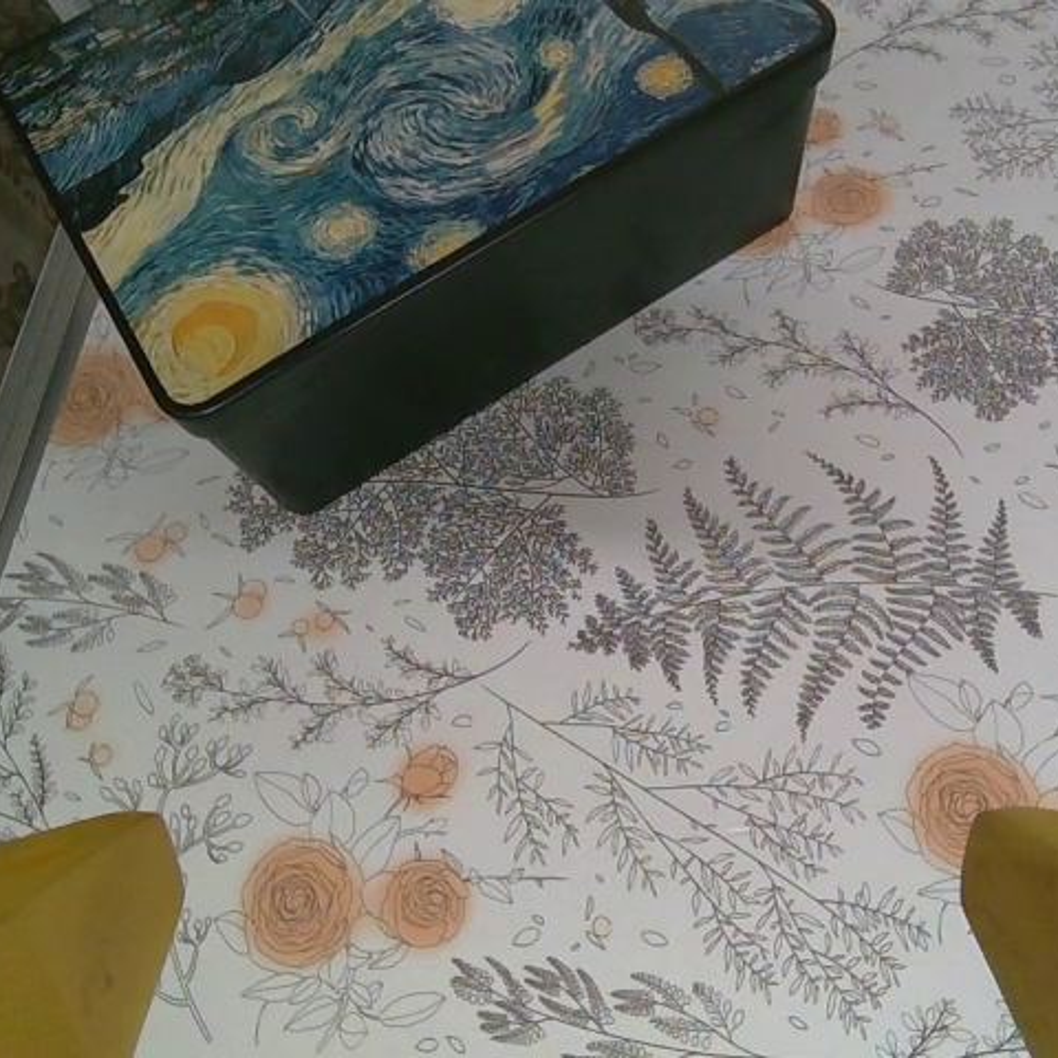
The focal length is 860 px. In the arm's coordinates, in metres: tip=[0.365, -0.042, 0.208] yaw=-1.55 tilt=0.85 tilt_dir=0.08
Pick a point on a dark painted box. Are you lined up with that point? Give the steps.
Dark painted box: at (349, 214)
Going straight down, the gripper lands at: (638, 873)
Gap right in the picture ≈ -0.081 m
Gap up in the picture ≈ 0.187 m
Picture right, in the arm's axes = (cos(yaw), sin(yaw)) = (cos(-1.55), sin(-1.55)) = (0.021, -1.000)
Picture up, in the arm's axes = (-sin(yaw), cos(yaw)) = (1.000, 0.021)
Move = gap right × picture right + gap up × picture up = -0.081 × (0.021, -1.000) + 0.187 × (1.000, 0.021) = (0.185, 0.085) m
New position = tip + move = (0.365, -0.042) + (0.185, 0.085) = (0.550, 0.043) m
Distance to move = √(0.185² + 0.085²) = 0.204 m
Lined up (within 0.02 m)? 0.204 ≥ 0.02, so no
